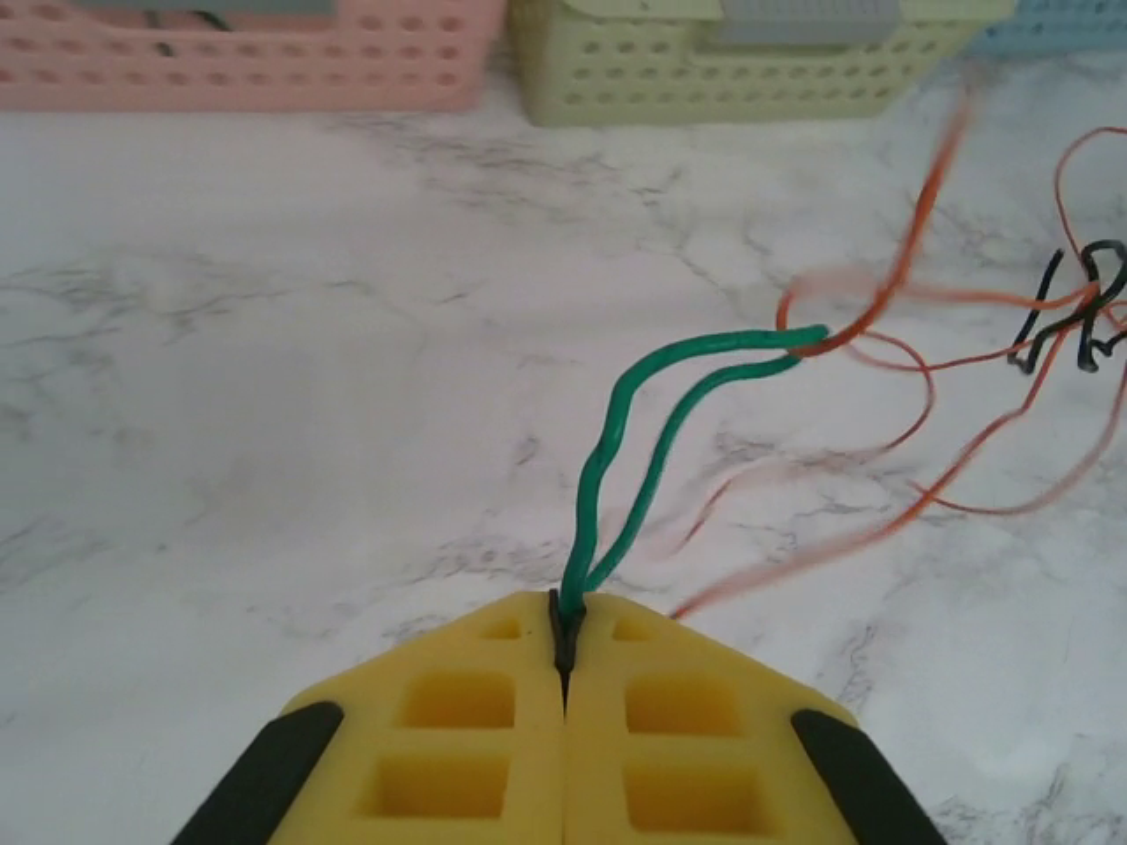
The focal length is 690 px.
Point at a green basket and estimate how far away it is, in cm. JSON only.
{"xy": [604, 62], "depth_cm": 27.7}
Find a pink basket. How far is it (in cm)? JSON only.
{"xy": [390, 53], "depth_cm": 26.3}
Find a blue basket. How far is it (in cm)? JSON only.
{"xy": [1075, 36], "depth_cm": 39.0}
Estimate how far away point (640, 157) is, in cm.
32.5
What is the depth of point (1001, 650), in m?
0.30
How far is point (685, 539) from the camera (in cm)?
28.0
